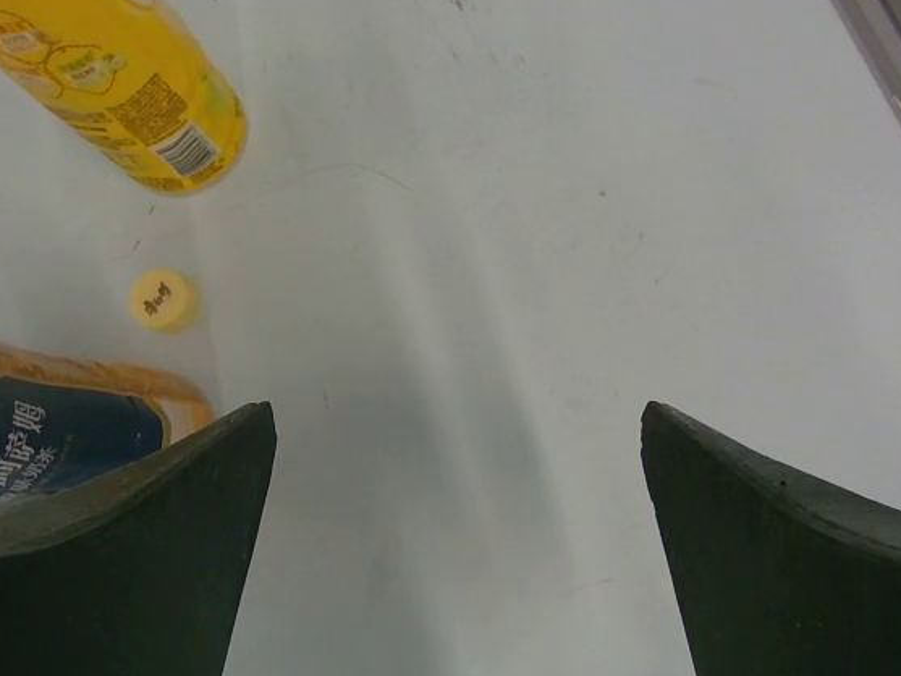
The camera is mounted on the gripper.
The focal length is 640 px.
grip width for the yellow cap (metres) = 0.033
the yellow cap distance to camera (metres) = 0.296
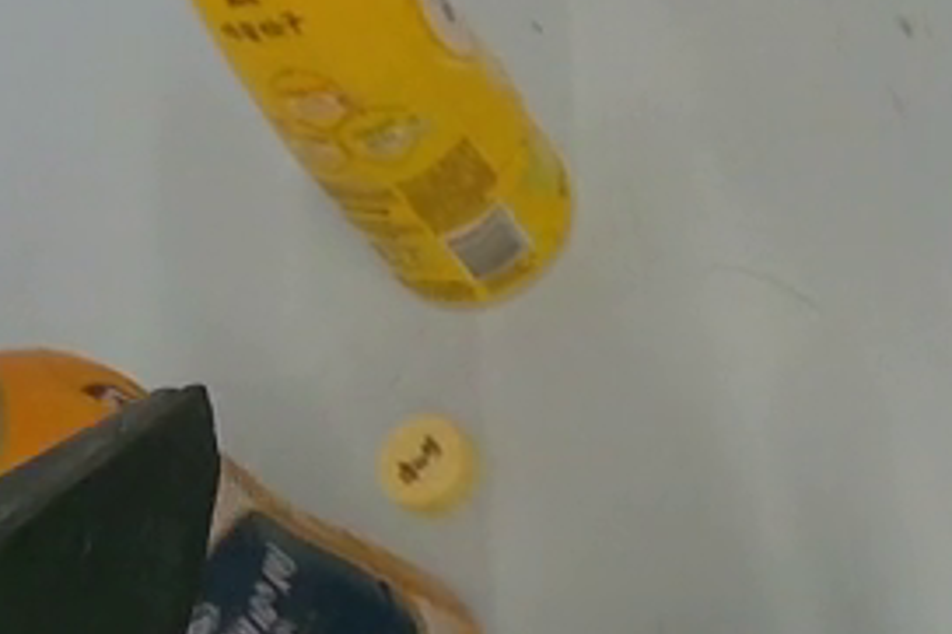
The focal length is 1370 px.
the tall bottle distance to camera (metres) = 0.352
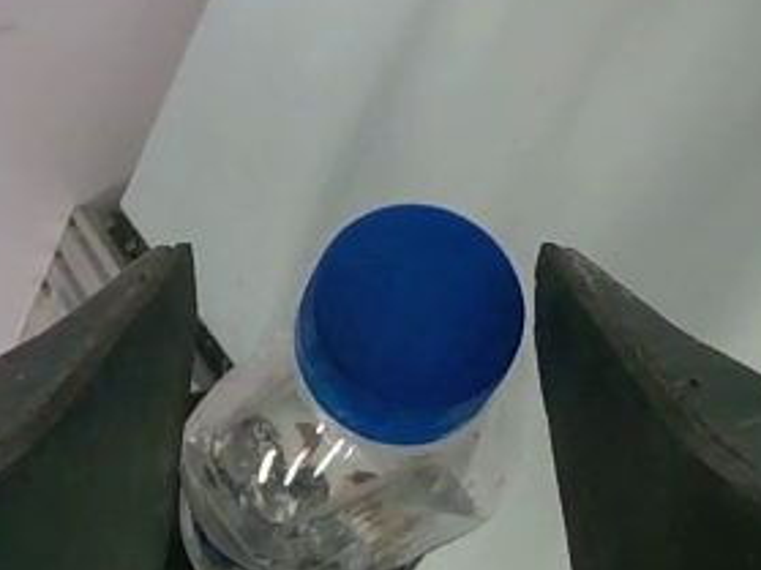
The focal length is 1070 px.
the blue cap distance to camera (metres) = 0.142
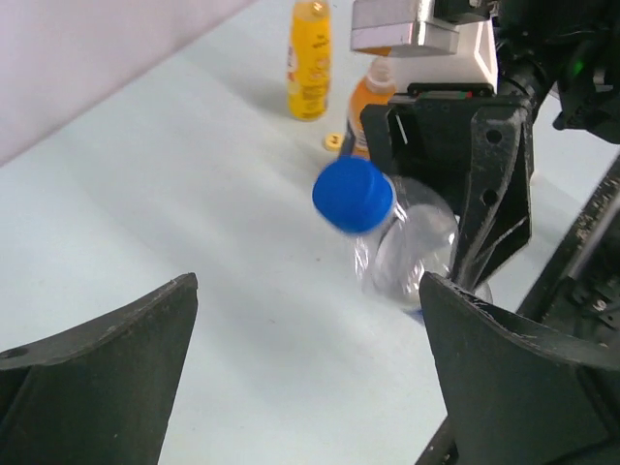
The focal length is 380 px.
the loose yellow cap at pixel column 331, row 142 distance to camera (metres) = 0.602
